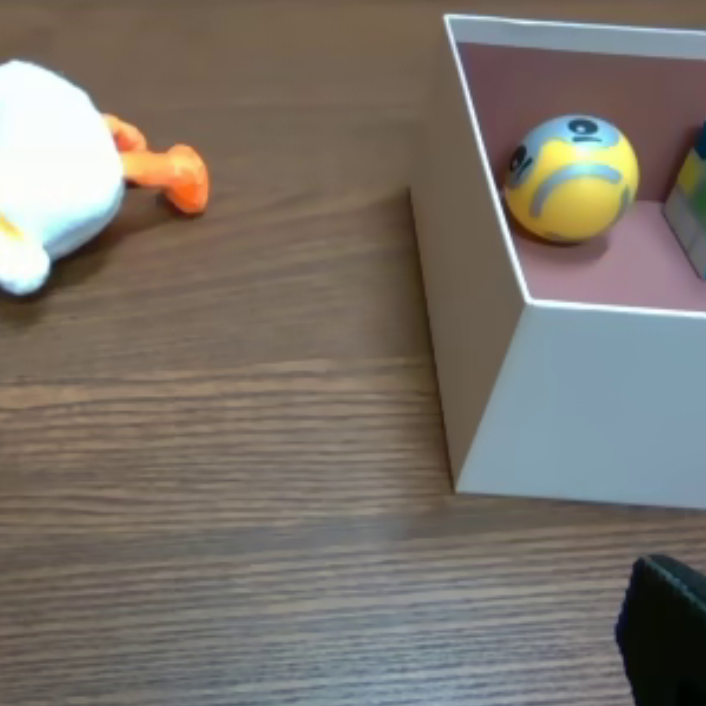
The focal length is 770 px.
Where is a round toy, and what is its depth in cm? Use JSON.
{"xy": [572, 168], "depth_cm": 33.4}
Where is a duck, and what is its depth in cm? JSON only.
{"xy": [5, 197], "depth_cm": 30.3}
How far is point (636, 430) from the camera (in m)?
0.238
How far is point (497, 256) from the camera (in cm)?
23.4
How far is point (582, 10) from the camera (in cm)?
59.0
